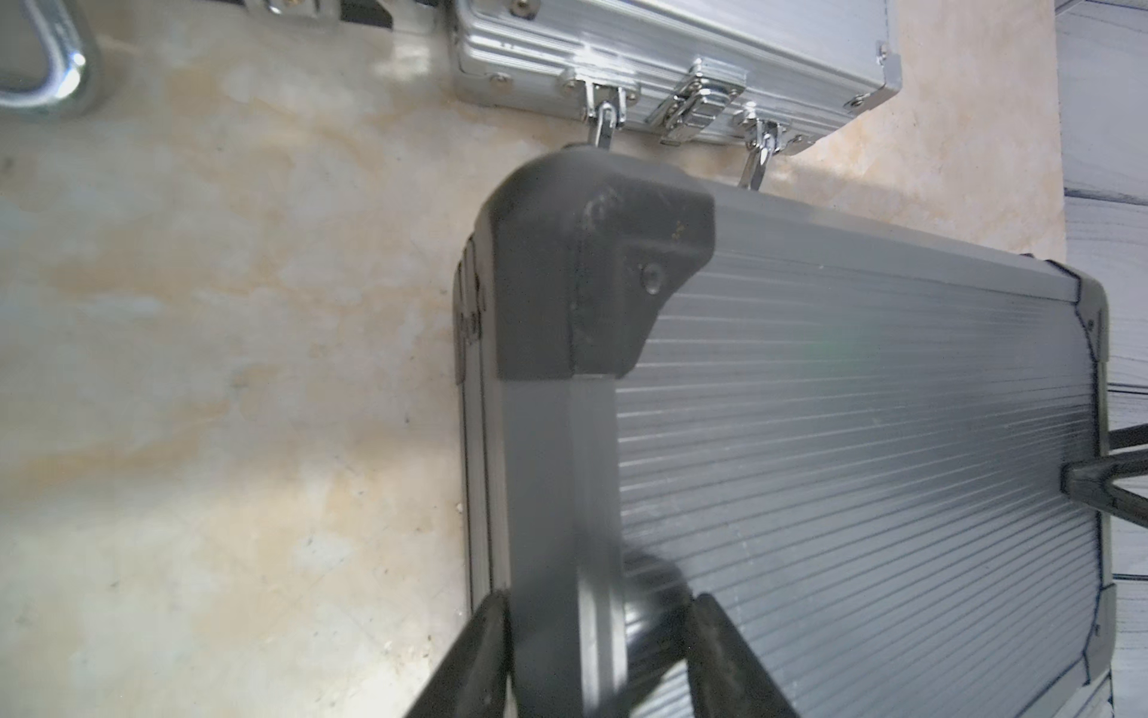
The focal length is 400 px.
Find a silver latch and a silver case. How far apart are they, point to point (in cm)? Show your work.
Silver latch: at (711, 83), depth ≈ 16.1 cm
Silver case: at (815, 55), depth ≈ 16.6 cm
Gap in the image plane ≈ 4.7 cm
Depth gap = 16.6 - 16.1 = 0.5 cm
Total distance = √(gap in the image plane² + depth gap²) = √(4.7² + 0.5²) = 4.7 cm
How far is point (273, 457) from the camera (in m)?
0.133
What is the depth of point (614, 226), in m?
0.072
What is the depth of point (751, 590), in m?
0.102
